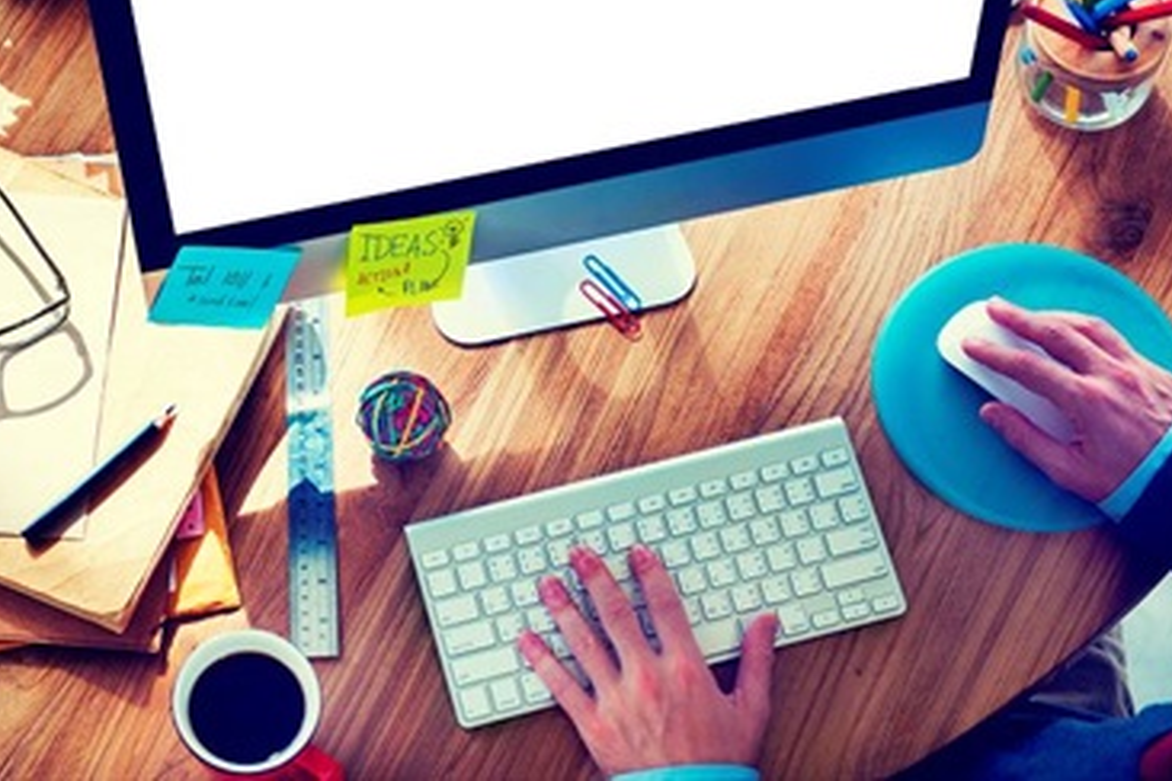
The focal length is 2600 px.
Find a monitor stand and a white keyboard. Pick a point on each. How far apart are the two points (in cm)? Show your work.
Monitor stand: at (558, 286), depth ≈ 165.0 cm
White keyboard: at (702, 536), depth ≈ 156.9 cm
Offset across the image ≈ 17.1 cm
Depth offset = 165.0 - 156.9 = 8.1 cm
Total distance = √(offset across the image² + depth offset²) = √(17.1² + 8.1²) = 18.9 cm
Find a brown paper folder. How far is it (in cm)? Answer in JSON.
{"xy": [129, 401], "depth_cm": 157.9}
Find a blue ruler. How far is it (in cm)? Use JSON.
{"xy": [312, 484], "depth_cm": 159.0}
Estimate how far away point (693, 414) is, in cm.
162.3
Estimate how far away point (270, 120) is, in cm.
143.3
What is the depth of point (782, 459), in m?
1.591
